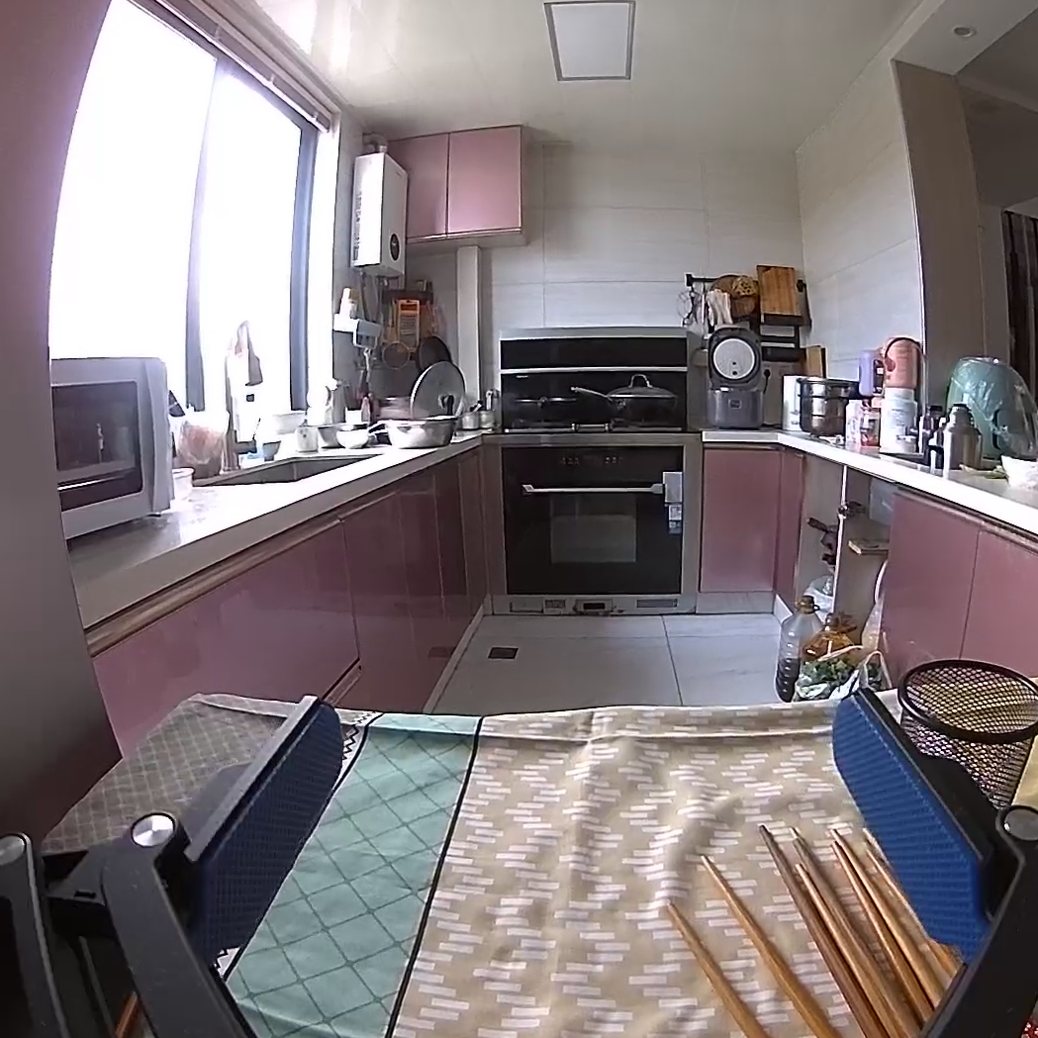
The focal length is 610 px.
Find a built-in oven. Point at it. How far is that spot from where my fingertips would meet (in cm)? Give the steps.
Where the fingertips would meet: at (586, 685), depth ≈ 13.1 cm
Built-in oven: at (599, 523), depth ≈ 258.6 cm
Forward = object depth - fingertip depth = 258.6 - 13.1 = 245.5 cm
Right of the fingertips ≈ 5.1 cm
Down from the fingertips ≈ -4.7 cm
Straight-line distance = √(forward² + right² + down²) = √(245.5² + 5.1² + (-4.7)²) = 245.6 cm
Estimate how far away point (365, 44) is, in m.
1.59
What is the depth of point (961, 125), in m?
1.52
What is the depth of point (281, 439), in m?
1.77
